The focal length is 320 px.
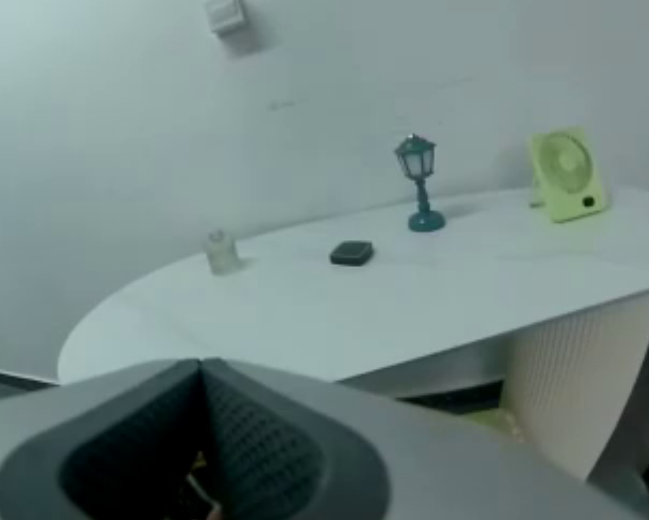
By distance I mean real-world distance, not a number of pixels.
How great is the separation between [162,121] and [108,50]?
28.9cm

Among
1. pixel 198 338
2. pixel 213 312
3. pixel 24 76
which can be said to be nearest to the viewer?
pixel 198 338

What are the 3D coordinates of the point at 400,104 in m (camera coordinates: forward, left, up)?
(0.795, -0.210, 0.377)

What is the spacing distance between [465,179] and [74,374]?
0.981 metres

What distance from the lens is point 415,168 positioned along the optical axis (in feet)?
2.203

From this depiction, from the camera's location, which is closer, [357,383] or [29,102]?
[357,383]

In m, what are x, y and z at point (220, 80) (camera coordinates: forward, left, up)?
(0.739, 0.248, 0.472)

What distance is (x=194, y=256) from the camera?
827 millimetres

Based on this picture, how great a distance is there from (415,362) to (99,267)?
1060 millimetres

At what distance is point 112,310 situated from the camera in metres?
0.608

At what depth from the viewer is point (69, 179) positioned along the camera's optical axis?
82.9cm

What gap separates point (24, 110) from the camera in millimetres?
708

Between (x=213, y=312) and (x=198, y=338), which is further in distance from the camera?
(x=213, y=312)

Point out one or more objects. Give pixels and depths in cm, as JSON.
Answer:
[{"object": "white worktop", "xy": [445, 278], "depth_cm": 55.6}]

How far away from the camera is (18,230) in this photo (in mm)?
908

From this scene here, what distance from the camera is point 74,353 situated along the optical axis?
1.523 feet

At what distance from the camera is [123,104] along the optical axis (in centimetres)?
73.9

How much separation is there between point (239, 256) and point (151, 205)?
364 millimetres
